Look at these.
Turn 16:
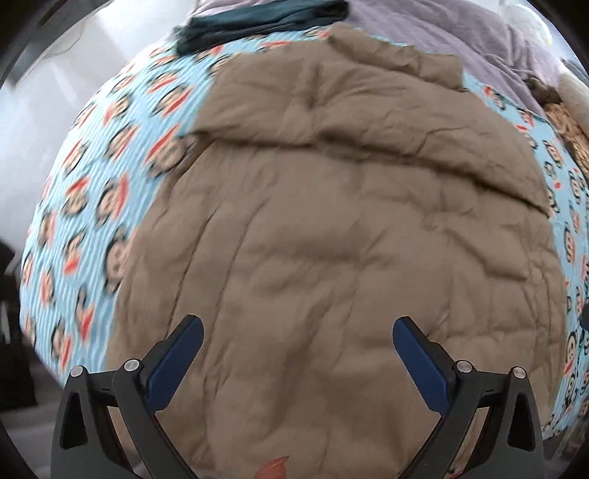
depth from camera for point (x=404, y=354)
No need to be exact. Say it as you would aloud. nine centimetres
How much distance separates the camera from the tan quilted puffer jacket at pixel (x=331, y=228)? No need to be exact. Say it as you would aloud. seventeen centimetres
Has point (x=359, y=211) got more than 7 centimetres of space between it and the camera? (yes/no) yes
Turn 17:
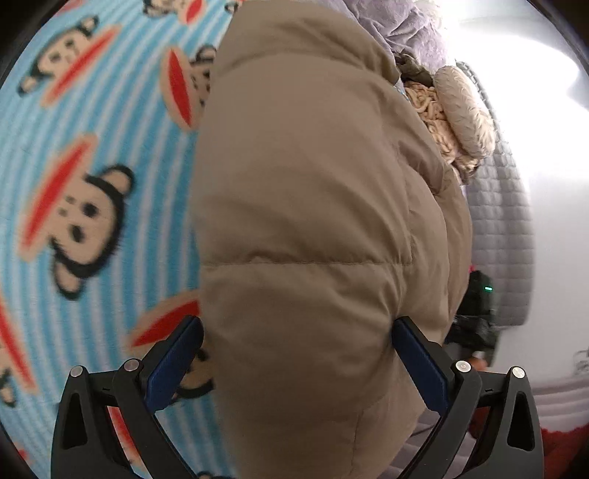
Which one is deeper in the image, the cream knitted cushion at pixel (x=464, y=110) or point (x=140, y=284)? the cream knitted cushion at pixel (x=464, y=110)
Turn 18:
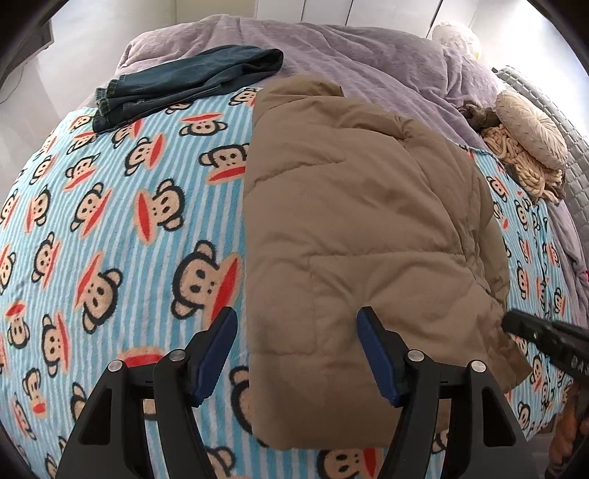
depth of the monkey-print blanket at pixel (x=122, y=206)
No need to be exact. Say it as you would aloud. twenty-two centimetres
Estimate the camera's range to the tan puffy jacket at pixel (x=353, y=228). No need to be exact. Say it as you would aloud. thirteen centimetres
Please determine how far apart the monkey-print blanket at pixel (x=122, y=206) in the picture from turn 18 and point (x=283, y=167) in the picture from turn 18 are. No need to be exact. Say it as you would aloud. twenty-two centimetres
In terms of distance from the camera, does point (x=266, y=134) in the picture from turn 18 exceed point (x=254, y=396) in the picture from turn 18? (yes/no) yes
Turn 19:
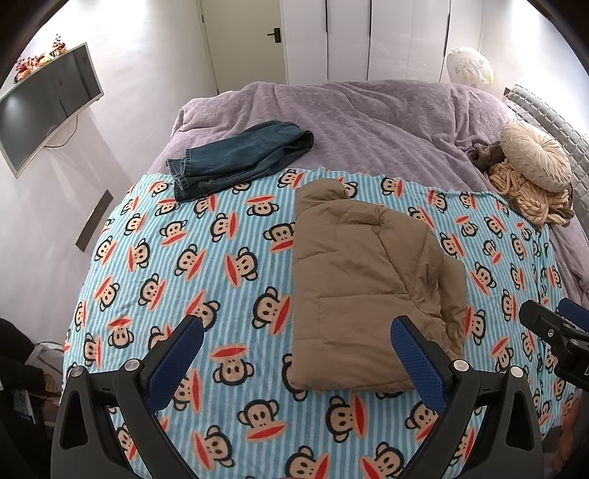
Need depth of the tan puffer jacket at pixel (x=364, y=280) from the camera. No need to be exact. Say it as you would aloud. thirty-one centimetres
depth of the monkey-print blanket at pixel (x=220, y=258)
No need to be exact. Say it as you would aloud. forty-six centimetres
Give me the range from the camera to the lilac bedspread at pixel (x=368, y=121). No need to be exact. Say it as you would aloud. eighty-one centimetres
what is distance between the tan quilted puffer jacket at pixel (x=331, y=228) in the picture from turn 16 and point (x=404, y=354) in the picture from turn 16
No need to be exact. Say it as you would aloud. eleven centimetres
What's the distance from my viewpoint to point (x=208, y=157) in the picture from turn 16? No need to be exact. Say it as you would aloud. twenty-one centimetres
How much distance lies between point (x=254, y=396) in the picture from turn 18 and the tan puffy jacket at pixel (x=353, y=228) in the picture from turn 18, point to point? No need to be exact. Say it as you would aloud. twelve centimetres
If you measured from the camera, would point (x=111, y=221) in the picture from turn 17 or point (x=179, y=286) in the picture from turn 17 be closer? point (x=111, y=221) in the picture from turn 17
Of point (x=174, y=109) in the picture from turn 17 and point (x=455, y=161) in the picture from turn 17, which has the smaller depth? point (x=174, y=109) in the picture from turn 17
